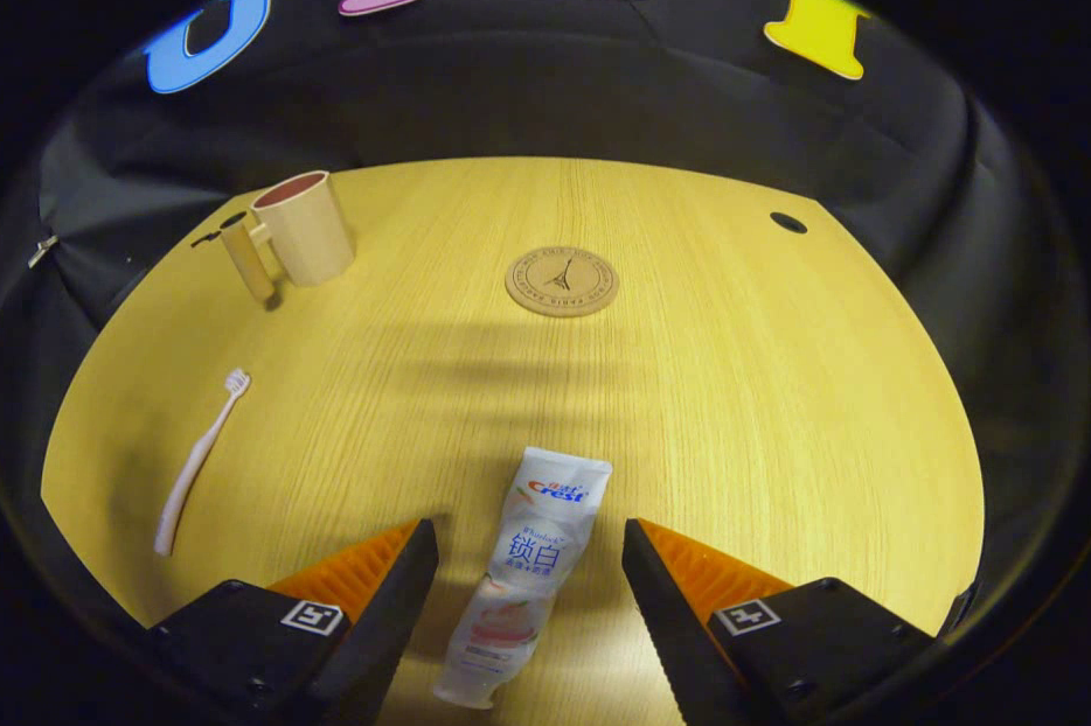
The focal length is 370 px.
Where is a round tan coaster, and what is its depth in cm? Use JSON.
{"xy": [560, 278], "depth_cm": 31.2}
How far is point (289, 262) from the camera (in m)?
0.289
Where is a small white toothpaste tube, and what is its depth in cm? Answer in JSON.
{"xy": [513, 614], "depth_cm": 13.3}
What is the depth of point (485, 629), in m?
0.127
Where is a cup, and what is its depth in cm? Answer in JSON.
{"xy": [296, 208], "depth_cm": 24.4}
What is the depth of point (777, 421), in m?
0.216
